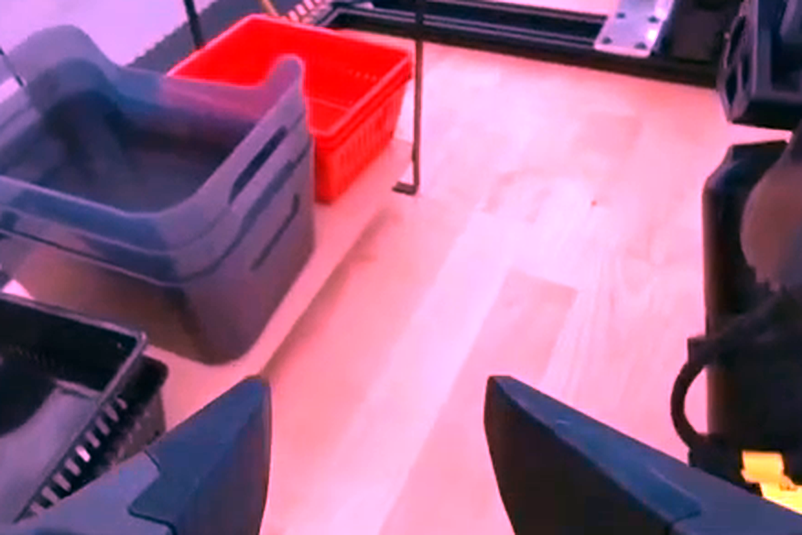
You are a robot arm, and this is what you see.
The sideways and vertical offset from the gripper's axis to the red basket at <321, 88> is 1.5 cm to the left and 5.6 cm up.
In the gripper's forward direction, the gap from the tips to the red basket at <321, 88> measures 40.8 cm.
